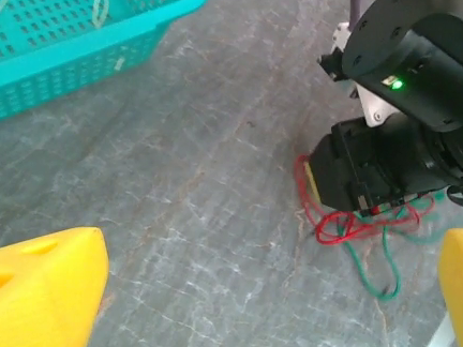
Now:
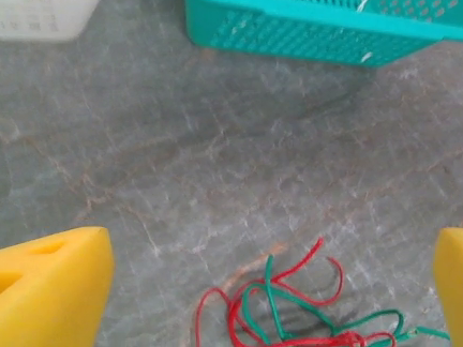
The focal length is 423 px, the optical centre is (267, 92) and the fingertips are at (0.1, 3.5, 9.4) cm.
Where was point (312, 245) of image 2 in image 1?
[141, 276]
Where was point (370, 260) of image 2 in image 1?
[205, 254]
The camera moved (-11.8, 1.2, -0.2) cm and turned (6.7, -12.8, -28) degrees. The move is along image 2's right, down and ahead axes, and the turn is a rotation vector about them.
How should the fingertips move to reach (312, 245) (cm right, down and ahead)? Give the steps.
Same point in image 1: (141, 276)
Lens distortion: small
With the camera's turn undone = (141, 276) rotated by (-6.7, 12.8, 28) degrees = (151, 263)
Parallax in x = 151 - 312 = -161 px
Pixels from centre = 151 - 267 = -116 px
Depth = (focal length × move right - pixels from centre × move ahead) / parallax = (423 × (-11.8) - (-116) × (-0.2)) / (-161) = (-4991.4 - 23.2) / (-161) = -5014.6 / (-161) = 31.1 cm
Right of the camera ≈ 3.3 cm
Down from the camera ≈ 11.4 cm
From the fingertips = (right, down, depth) - fingertips = (3.3, 11.4, 31.1) - (0.1, 3.5, 9.4) = (3.2, 7.9, 21.7) cm
If I closed now, would that point be between the fingertips? no
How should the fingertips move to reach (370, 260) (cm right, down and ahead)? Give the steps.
Same point in image 1: (205, 254)
Lens distortion: small
With the camera's turn undone = (205, 254) rotated by (-6.7, 12.8, 28) degrees = (213, 279)
Parallax in x = 213 - 370 = -157 px
Pixels from centre = 213 - 267 = -54 px
Depth = (focal length × move right - pixels from centre × move ahead) / parallax = (423 × (-11.8) - (-54) × (-0.2)) / (-157) = (-4991.4 - 10.8) / (-157) = -5002.2 / (-157) = 31.9 cm
Right of the camera ≈ 7.8 cm
Down from the camera ≈ 12.8 cm
From the fingertips = (right, down, depth) - fingertips = (7.8, 12.8, 31.9) - (0.1, 3.5, 9.4) = (7.7, 9.3, 22.5) cm
If I closed now, would that point be between the fingertips? no
